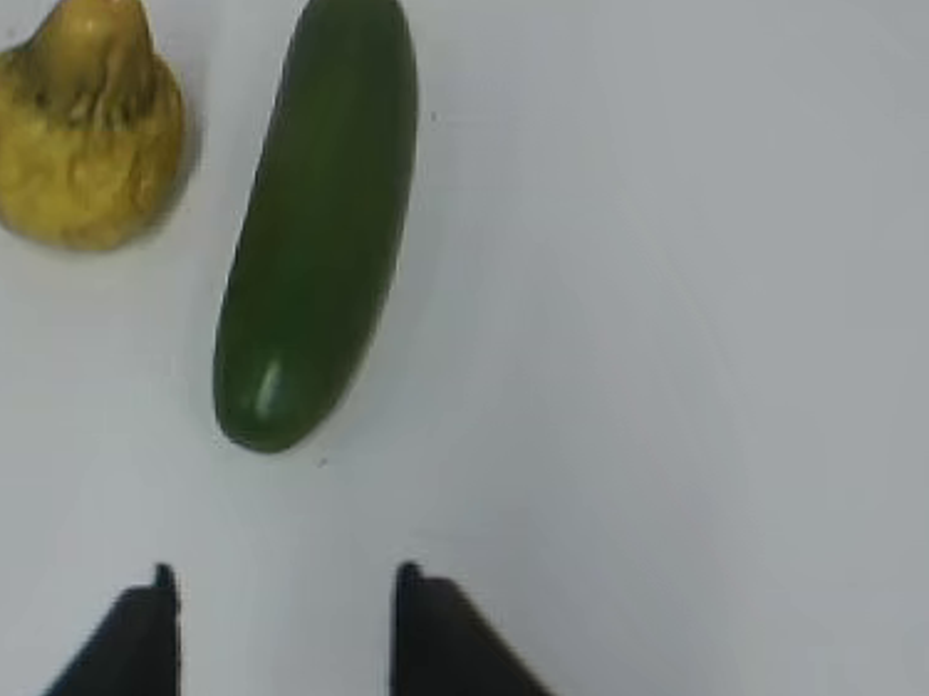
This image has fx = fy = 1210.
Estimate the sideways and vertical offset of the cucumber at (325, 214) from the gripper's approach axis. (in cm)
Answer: right 1.7 centimetres, down 2.6 centimetres
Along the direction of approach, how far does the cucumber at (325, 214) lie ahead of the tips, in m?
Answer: about 0.254 metres
